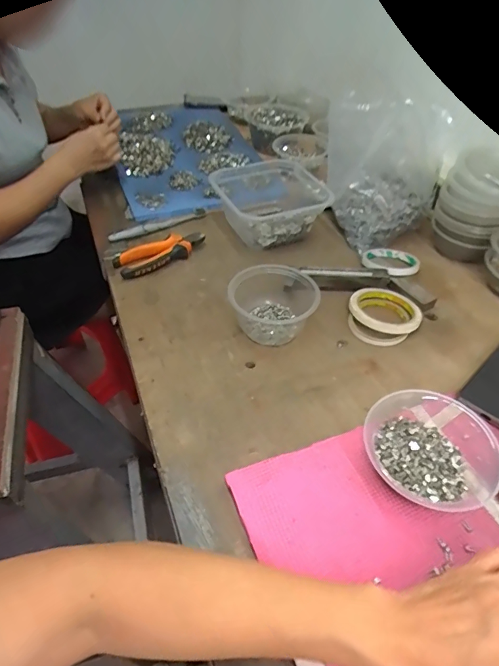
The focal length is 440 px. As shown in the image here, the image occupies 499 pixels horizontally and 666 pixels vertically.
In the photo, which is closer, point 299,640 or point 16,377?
point 299,640

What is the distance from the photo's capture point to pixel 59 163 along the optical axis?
2.337ft

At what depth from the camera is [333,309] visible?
2.035ft

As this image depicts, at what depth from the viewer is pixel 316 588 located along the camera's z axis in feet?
0.98

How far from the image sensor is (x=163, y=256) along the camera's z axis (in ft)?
2.19

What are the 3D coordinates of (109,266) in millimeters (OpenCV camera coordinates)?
(-215, -102, 671)

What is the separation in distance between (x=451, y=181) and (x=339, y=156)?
0.18m

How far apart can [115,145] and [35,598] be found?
0.73 m

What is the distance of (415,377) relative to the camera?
21.40 inches

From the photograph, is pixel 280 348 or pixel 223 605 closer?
pixel 223 605

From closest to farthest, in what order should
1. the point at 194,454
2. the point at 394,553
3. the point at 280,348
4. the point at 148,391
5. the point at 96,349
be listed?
1. the point at 394,553
2. the point at 194,454
3. the point at 148,391
4. the point at 280,348
5. the point at 96,349

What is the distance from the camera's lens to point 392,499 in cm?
41.9

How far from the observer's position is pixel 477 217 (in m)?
0.67

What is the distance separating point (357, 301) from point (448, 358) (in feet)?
0.46

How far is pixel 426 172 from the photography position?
676 millimetres

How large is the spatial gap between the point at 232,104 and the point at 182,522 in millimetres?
1035

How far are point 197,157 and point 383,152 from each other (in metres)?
0.42

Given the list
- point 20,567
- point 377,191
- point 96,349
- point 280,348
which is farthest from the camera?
point 96,349

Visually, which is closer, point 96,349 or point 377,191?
point 377,191

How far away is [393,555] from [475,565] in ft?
0.28

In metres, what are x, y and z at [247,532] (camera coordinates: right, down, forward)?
(-0.002, 0.182, 0.399)

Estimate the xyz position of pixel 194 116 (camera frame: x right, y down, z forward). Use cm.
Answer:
(-13.9, -54.2, 109.6)

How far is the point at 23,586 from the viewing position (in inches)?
10.45
